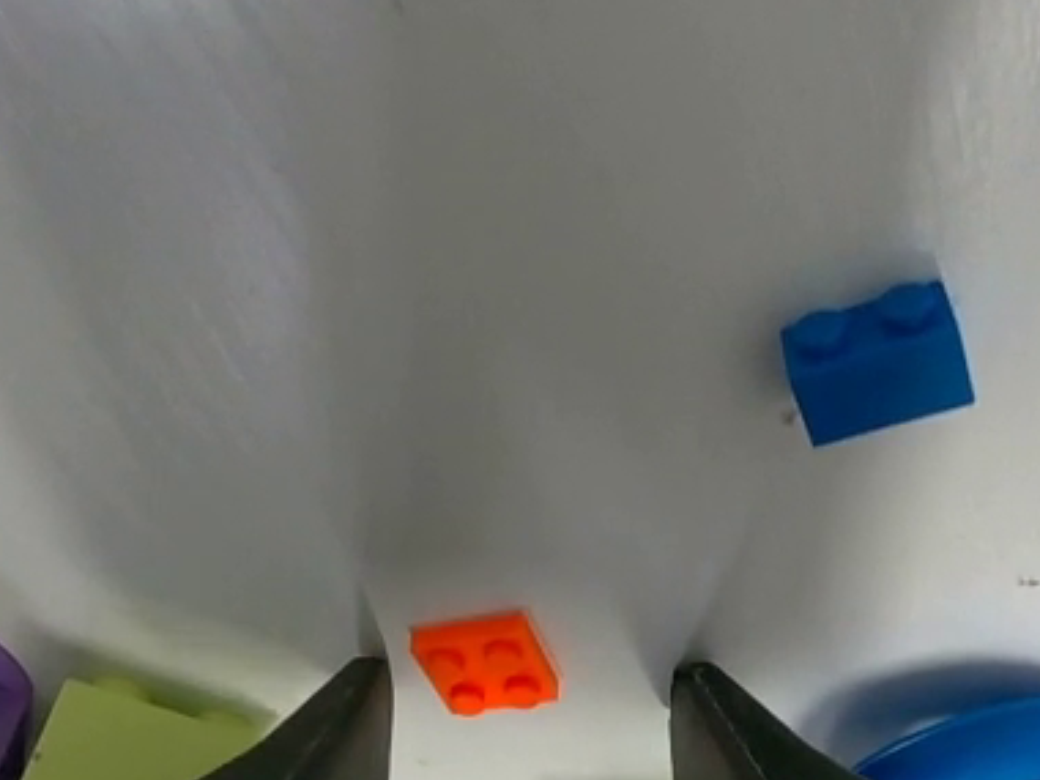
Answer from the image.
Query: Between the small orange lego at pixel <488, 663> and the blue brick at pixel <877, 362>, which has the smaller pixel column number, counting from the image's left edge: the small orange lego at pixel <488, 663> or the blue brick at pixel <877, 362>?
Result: the small orange lego
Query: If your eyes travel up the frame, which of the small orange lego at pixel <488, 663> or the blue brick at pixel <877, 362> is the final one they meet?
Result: the blue brick
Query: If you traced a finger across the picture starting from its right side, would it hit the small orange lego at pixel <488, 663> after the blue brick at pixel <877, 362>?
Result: yes
